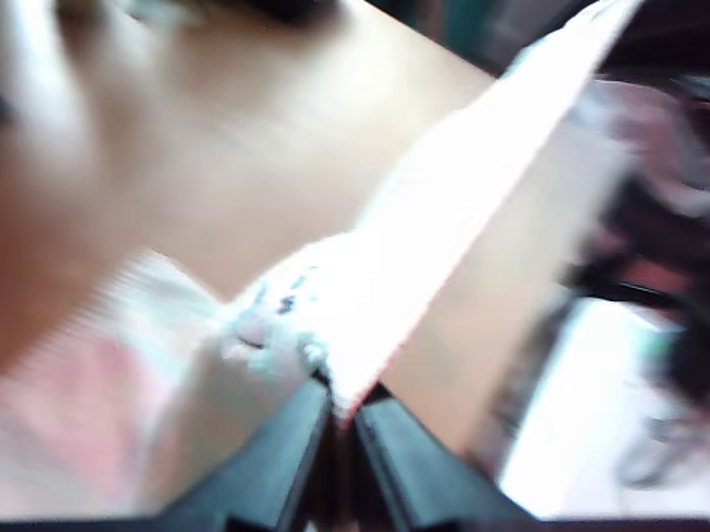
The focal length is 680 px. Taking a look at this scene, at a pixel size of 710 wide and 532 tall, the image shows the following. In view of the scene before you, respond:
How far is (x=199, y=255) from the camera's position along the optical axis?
51.4 centimetres

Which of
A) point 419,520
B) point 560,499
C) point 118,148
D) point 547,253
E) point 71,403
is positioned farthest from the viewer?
point 547,253

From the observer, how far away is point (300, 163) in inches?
24.08

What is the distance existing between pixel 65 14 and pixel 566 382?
0.565 metres

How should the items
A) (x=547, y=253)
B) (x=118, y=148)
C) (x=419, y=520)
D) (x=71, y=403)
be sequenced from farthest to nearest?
1. (x=547, y=253)
2. (x=118, y=148)
3. (x=71, y=403)
4. (x=419, y=520)

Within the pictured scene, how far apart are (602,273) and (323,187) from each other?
265 mm

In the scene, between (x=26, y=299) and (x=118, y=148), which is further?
(x=118, y=148)

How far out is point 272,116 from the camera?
25.22 inches

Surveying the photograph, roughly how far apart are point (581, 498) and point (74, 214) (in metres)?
0.412

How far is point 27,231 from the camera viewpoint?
0.482 meters

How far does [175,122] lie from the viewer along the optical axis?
0.596 m

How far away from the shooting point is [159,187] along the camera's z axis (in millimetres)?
544

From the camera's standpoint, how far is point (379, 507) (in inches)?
3.80

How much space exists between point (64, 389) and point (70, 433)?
0.030 metres

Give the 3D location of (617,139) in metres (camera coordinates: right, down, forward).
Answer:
(0.308, -0.149, 0.817)

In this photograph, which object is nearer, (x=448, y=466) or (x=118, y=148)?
(x=448, y=466)

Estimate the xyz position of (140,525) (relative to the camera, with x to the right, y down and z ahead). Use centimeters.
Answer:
(-1.8, 2.2, 5.8)

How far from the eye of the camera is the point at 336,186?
607mm

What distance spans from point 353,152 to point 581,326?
253 mm

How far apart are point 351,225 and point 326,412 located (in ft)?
1.554

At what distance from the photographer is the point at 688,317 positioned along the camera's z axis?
1.722ft

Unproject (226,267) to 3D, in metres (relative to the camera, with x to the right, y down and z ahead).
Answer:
(-0.098, 0.001, 0.514)
